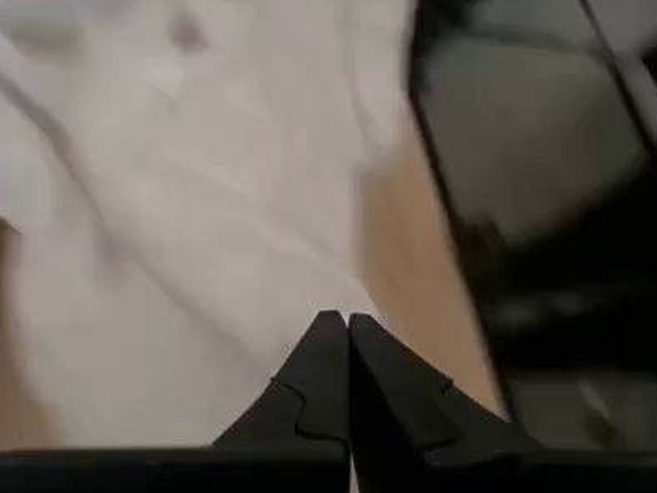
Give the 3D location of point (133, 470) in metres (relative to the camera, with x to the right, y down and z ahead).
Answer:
(-0.013, 0.015, 0.035)

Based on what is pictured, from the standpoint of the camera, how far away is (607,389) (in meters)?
1.68

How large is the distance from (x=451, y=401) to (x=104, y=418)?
1.358 feet

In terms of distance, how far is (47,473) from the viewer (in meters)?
0.03

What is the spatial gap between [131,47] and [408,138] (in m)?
0.32

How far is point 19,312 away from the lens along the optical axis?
421 millimetres

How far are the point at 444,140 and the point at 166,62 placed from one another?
55.84 inches

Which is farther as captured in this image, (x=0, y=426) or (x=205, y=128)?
(x=205, y=128)

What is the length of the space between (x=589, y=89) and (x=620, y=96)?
18.9cm

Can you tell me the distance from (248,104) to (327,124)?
3.58 inches

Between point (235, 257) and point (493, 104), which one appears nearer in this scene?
point (235, 257)

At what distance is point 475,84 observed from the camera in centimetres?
200.9

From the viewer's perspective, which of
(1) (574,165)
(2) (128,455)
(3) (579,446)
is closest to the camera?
(2) (128,455)

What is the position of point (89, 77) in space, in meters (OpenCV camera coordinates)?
(-0.225, -0.158, 0.501)

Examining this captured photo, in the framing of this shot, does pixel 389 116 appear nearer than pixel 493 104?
Yes

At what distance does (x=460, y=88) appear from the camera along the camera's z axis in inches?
77.49

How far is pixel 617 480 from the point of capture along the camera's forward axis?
0.04 m

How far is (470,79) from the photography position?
2.00 metres

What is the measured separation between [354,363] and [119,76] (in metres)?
0.51

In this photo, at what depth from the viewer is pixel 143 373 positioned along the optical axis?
17.37 inches

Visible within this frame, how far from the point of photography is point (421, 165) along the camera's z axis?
0.64m

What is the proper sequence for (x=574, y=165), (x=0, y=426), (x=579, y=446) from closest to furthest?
1. (x=0, y=426)
2. (x=579, y=446)
3. (x=574, y=165)

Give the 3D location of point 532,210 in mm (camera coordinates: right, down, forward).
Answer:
(696, -123, 1879)
